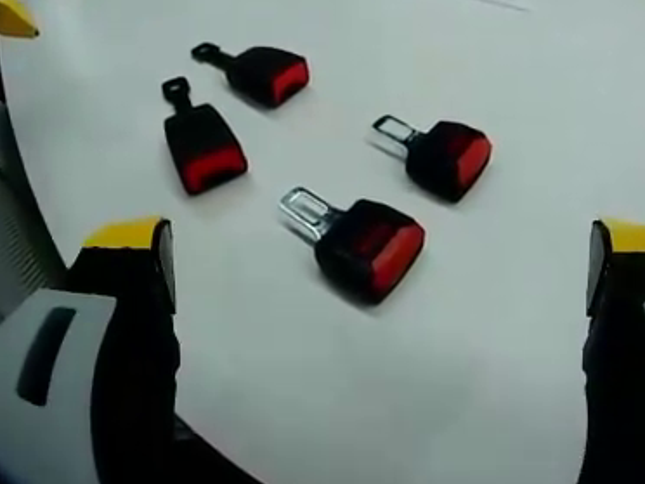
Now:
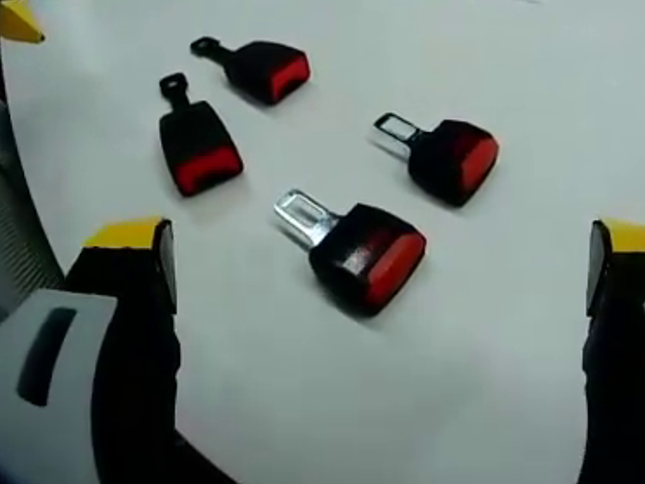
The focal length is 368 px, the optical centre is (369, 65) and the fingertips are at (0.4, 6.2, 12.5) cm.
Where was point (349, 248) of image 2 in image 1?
[352, 241]
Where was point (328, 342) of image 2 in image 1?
[330, 336]
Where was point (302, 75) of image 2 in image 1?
[302, 79]
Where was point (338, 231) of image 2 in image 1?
[341, 225]
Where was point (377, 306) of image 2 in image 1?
[380, 294]
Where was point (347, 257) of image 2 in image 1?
[350, 249]
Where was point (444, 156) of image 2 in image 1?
[440, 156]
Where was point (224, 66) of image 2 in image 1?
[225, 71]
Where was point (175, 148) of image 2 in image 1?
[182, 147]
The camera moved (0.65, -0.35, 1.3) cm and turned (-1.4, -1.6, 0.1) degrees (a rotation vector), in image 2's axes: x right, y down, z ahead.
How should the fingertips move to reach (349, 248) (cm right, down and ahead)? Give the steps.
In image 1: (352, 241)
Lens distortion: too large to triangulate
Depth ≈ 16.4 cm
Right of the camera ≈ -1.0 cm
Down from the camera ≈ 9.0 cm
Offset = (right, down, depth) − fingertips = (-1.0, 9.0, 16.4) − (0.4, 6.2, 12.5) = (-1.4, 2.8, 3.9) cm
Would the fingertips close on that exact spot? no
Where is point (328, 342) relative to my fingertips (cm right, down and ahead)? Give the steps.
In image 1: (330, 336)
Lens distortion: too large to triangulate
Depth ≈ 14.3 cm
Right of the camera ≈ -2.0 cm
Down from the camera ≈ 13.7 cm
Offset = (right, down, depth) − fingertips = (-2.0, 13.7, 14.3) − (0.4, 6.2, 12.5) = (-2.4, 7.5, 1.8) cm
Would the fingertips close on that exact spot? no
